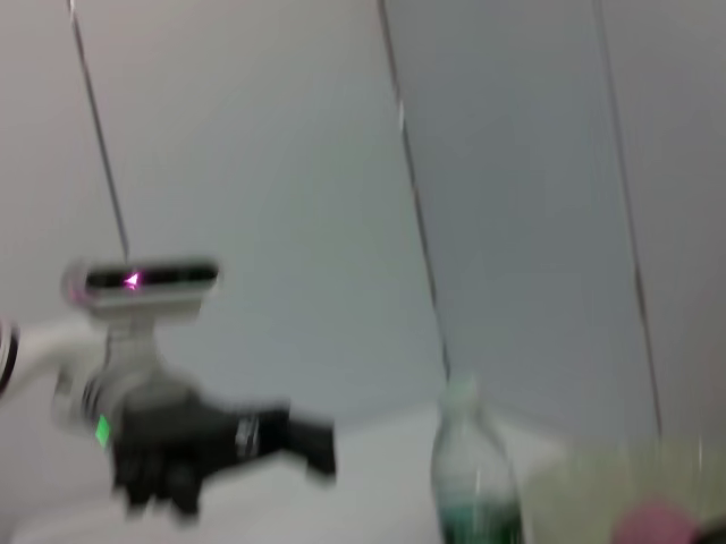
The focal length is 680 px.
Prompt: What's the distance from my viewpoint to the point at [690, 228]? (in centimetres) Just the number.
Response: 57.5

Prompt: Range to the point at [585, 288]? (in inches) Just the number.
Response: 27.7

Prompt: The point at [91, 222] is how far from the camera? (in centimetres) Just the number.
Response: 81.8

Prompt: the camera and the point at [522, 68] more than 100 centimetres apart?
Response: No.

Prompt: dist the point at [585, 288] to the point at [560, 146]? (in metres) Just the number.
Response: 0.146

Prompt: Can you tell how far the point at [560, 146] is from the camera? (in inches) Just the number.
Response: 27.3

